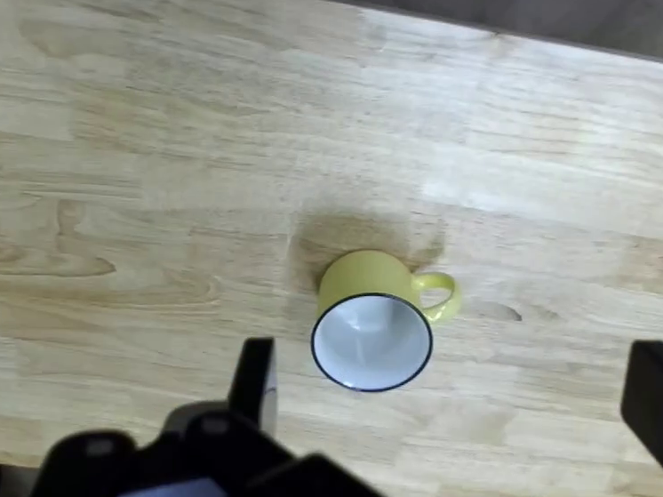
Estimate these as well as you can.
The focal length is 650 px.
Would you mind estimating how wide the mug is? 9.8 cm
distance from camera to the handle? 55.4 cm
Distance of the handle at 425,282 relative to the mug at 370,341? 7.0 cm
